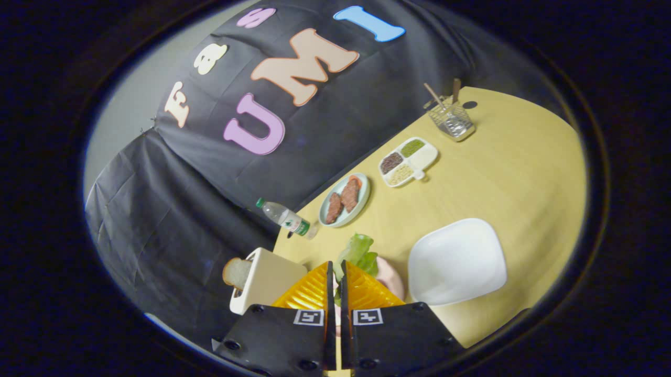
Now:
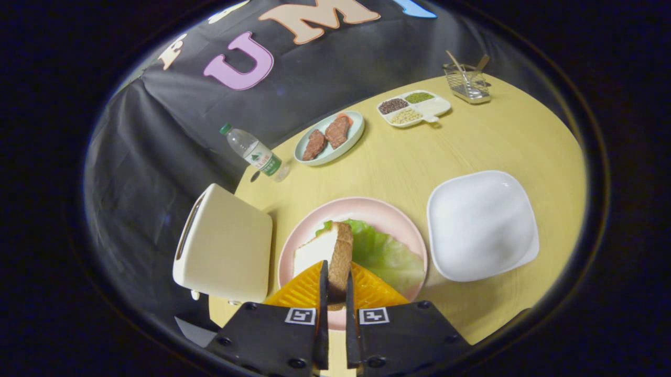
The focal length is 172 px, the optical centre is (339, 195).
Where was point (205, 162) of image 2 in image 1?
[244, 220]
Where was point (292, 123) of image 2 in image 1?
[315, 182]
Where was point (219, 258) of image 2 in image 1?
[268, 301]
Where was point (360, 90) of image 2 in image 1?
[365, 144]
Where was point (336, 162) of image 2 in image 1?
[351, 223]
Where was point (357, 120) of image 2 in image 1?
[364, 183]
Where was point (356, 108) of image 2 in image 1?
[362, 168]
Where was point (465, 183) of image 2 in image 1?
[442, 234]
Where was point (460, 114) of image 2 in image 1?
[447, 158]
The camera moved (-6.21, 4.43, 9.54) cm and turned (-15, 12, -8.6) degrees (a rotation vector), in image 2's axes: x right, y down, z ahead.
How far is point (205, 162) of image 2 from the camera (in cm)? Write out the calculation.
Match in image 1: (244, 220)
Lens distortion: too large to triangulate
Estimated depth ≈ 65.3 cm
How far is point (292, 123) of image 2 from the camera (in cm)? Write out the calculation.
Match in image 1: (315, 182)
Lens distortion: too large to triangulate
Estimated depth ≈ 68.5 cm
